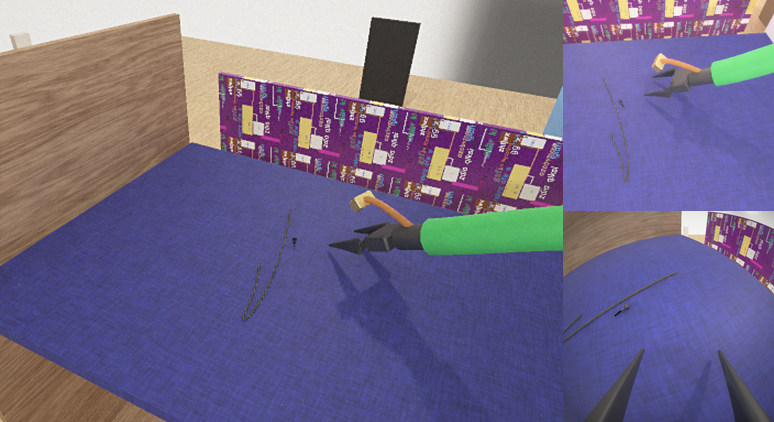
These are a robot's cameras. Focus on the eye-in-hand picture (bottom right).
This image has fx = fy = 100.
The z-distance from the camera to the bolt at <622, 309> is 5.9 inches.
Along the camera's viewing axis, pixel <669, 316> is 5.6 inches out.
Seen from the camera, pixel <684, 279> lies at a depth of 7.5 inches.
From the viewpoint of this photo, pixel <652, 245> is 13.8 inches away.
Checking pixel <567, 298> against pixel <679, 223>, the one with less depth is pixel <567, 298>.
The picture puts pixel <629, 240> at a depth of 17.1 inches.
